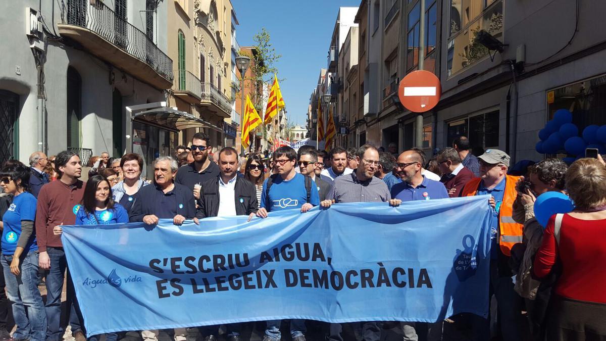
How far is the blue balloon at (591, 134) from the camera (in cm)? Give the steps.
Endpoints: (590, 125), (590, 143)
True span: about 22.0 cm
Apparent span = 143 - 125 = 18 px
Focal length: about 450 px
Distance = focal length * true span / apparent span = 450 * 22.0 / 18 = 550.0 cm
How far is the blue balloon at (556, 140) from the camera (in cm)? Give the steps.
Endpoints: (555, 131), (555, 151)
True span: about 27.4 cm
Apparent span = 151 - 131 = 20 px
Distance = focal length * true span / apparent span = 450 * 27.4 / 20 = 616.5 cm
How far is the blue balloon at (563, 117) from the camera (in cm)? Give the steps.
Endpoints: (552, 117), (572, 117)
True span: about 27.4 cm
Apparent span = 572 - 552 = 20 px
Distance = focal length * true span / apparent span = 450 * 27.4 / 20 = 616.5 cm
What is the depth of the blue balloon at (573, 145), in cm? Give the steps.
Endpoints: (563, 146), (586, 146)
True span: about 27.4 cm
Apparent span = 586 - 563 = 23 px
Distance = focal length * true span / apparent span = 450 * 27.4 / 23 = 536.1 cm
